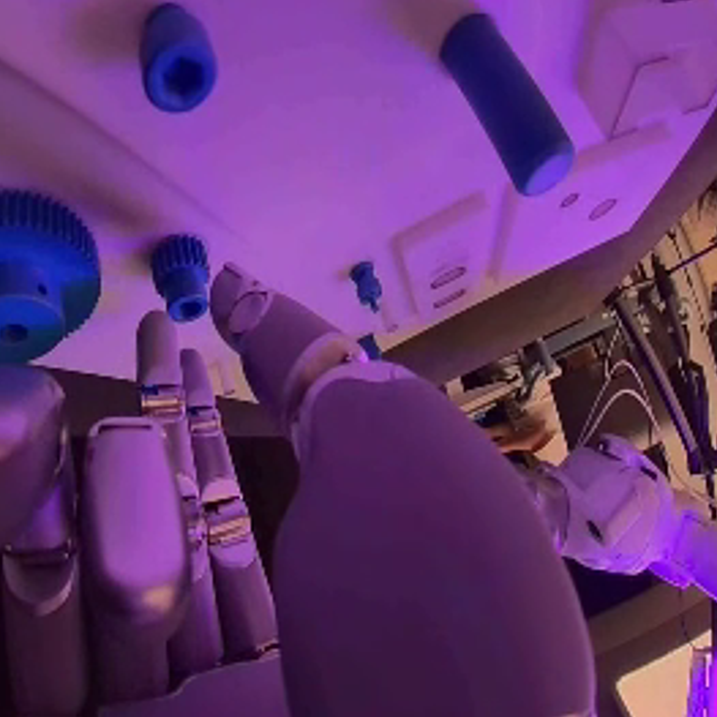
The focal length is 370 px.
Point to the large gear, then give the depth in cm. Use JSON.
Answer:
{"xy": [6, 273], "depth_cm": 7.0}

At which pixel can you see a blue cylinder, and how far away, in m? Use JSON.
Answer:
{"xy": [505, 99], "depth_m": 0.078}

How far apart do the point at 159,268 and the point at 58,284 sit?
0.120 ft

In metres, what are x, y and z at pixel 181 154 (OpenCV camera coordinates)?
(-0.043, -0.044, 0.083)

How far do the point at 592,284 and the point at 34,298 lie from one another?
572 millimetres

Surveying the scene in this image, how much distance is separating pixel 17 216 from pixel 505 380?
69.51 inches

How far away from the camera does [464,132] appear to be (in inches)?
5.06

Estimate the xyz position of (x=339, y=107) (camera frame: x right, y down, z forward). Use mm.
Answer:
(-3, -57, 97)

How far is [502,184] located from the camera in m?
0.174

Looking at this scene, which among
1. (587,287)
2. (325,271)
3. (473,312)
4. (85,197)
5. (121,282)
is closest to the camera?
(85,197)

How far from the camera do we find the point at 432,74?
0.097 metres

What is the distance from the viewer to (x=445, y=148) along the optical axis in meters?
0.133

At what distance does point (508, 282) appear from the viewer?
1.012ft

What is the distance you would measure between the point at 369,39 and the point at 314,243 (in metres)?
0.089

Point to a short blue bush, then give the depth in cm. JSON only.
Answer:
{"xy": [175, 55], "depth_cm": 4.9}

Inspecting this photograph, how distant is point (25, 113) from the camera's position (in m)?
0.057

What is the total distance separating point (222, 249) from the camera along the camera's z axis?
0.139 m

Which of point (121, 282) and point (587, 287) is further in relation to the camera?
point (587, 287)

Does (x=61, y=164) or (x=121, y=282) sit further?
(x=121, y=282)

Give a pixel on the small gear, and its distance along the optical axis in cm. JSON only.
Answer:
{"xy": [181, 273], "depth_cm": 11.7}

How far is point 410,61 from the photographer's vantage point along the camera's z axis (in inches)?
3.58
